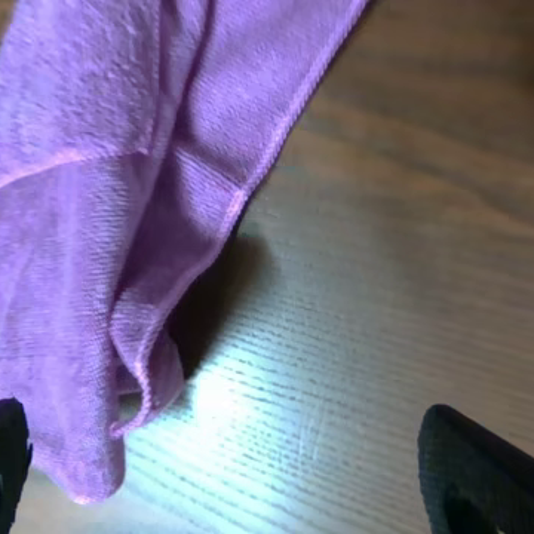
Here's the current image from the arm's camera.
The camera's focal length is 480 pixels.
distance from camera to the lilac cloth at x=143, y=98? approximately 185 millimeters
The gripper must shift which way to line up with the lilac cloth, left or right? left
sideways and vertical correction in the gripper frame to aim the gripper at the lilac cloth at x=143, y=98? left 30 millimeters and up 52 millimeters
